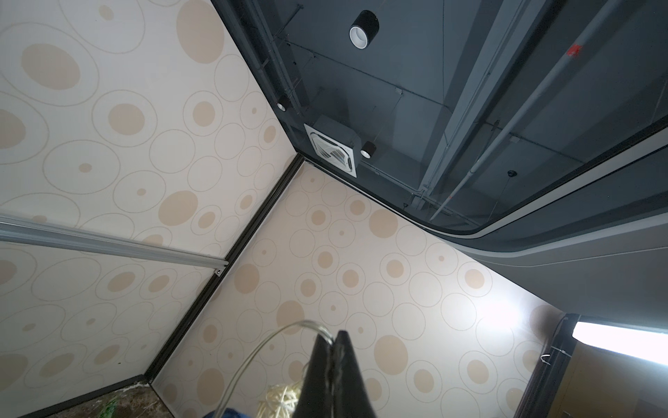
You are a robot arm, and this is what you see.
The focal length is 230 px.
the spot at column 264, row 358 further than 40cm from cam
yes
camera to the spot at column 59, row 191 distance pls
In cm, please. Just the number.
42.3
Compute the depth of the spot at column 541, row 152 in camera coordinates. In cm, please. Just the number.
235.9
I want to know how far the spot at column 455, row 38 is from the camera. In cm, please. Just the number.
194.6
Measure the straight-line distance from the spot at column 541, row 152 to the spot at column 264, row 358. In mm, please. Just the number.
3005
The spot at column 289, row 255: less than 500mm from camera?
no
